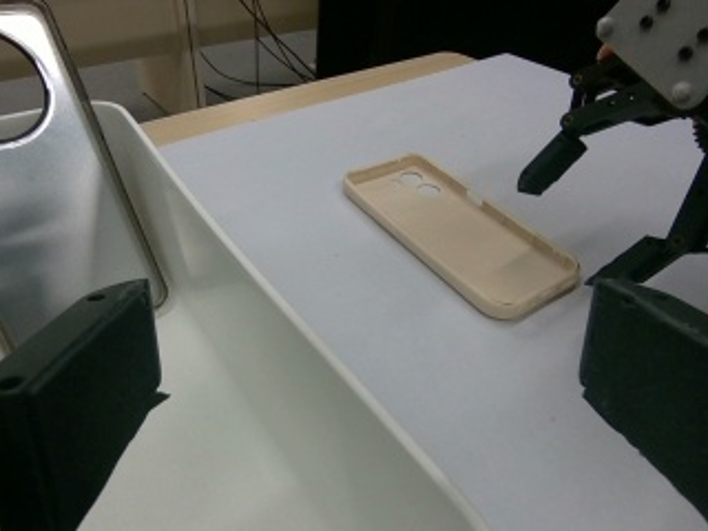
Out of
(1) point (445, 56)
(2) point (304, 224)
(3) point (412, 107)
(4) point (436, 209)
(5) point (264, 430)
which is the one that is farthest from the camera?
(1) point (445, 56)

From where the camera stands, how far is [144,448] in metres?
0.203

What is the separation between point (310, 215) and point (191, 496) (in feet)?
0.670

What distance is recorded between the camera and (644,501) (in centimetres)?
20.8

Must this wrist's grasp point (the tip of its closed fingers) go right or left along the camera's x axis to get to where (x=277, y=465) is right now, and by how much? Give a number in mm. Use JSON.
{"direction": "left", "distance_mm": 37}

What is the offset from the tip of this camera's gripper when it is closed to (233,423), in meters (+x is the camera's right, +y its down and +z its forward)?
(-0.059, 0.064, 0.101)

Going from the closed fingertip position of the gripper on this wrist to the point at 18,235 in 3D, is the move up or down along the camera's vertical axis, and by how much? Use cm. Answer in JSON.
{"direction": "up", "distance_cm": 2.2}

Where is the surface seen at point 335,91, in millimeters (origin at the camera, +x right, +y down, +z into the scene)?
(-23, -208, 573)

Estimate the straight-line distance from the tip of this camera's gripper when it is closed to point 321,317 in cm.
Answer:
16.1

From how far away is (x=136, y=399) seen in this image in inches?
3.25

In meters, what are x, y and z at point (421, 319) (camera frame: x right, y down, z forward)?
(0.038, 0.031, 0.276)

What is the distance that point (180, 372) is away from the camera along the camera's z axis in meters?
0.233

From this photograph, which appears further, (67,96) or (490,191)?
(490,191)

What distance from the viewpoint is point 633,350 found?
8.0 centimetres

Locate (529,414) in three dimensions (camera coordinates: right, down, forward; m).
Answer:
(0.084, 0.072, 0.235)

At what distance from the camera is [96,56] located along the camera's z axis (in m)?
1.445

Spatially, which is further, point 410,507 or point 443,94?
point 443,94

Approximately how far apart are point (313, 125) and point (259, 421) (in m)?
0.319

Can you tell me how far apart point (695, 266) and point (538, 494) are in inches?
8.88

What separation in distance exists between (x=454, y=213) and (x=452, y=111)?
18.8 cm

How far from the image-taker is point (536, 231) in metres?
0.342

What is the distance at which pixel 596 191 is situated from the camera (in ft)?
1.324

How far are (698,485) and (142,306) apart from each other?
0.092 metres

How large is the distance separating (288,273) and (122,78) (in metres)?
2.284

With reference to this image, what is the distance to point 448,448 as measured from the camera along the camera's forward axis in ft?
0.715

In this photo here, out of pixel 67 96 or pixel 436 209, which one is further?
pixel 436 209

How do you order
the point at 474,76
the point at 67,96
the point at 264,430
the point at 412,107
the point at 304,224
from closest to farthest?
the point at 264,430
the point at 67,96
the point at 304,224
the point at 412,107
the point at 474,76
